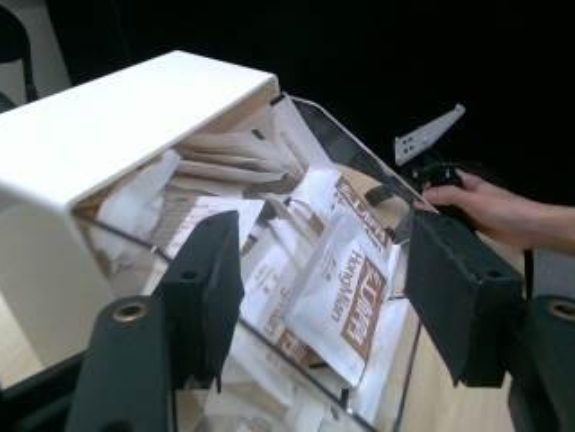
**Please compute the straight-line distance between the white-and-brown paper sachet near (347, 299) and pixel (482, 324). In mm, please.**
Approximately 87 mm.

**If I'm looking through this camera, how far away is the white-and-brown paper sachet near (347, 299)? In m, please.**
Approximately 0.158 m.

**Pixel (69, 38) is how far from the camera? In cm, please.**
Approximately 123.8 cm.

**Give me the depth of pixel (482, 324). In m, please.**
Approximately 0.073 m.

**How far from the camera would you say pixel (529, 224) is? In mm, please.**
Approximately 404 mm.

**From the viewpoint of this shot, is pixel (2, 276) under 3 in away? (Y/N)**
N.

